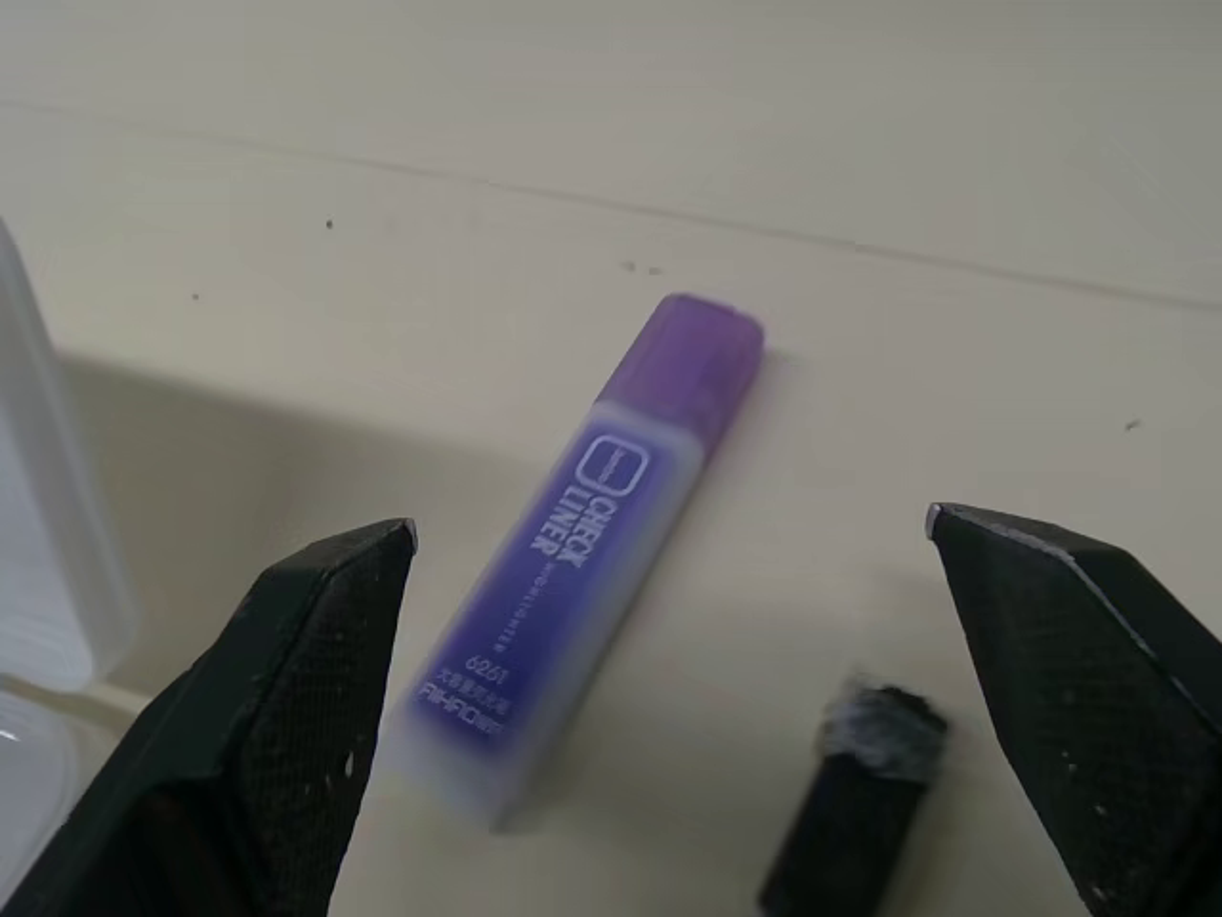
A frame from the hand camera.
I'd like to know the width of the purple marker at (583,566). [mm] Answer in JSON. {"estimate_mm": 26}
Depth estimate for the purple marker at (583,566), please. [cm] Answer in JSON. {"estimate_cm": 13.6}
